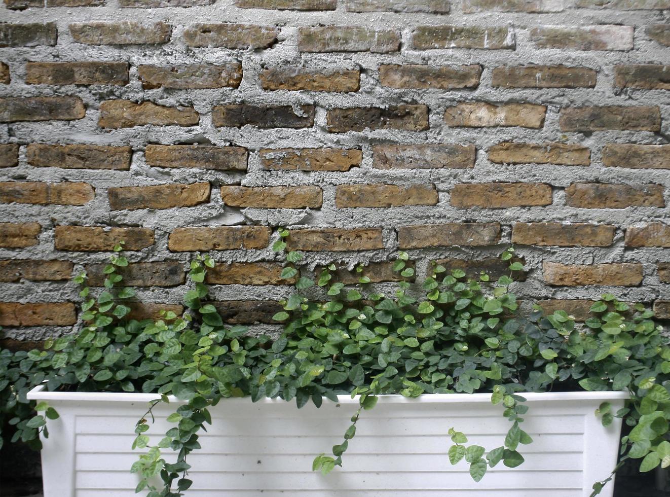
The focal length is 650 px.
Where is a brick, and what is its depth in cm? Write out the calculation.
Pixel: (191, 76)
Edges: (139, 76), (240, 75)
Size in pixels = sqrt((240 - 139)**2 + (76 - 75)**2) = 101 px
Real size ~ 15.4 cm
Depth = focal length * real size / size in pixels = 650 * 15.4 / 101 = 99.1 cm
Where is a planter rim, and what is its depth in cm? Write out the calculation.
Pixel: (341, 398)
Edges: (31, 398), (627, 393)
Size in pixels = sqrt((627 - 31)**2 + (398 - 393)**2) = 596 px
Real size ~ 82.7 cm
Depth = focal length * real size / size in pixels = 650 * 82.7 / 596 = 90.2 cm
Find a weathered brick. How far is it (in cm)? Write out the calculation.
Pixel: (449, 235)
Edges: (398, 237), (499, 232)
Size in pixels = sqrt((499 - 398)**2 + (237 - 232)**2) = 101 px
Real size ~ 16.1 cm
Depth = focal length * real size / size in pixels = 650 * 16.1 / 101 = 103.6 cm
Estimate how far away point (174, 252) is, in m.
1.029
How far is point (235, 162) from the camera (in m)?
1.006
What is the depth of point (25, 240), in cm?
101.7
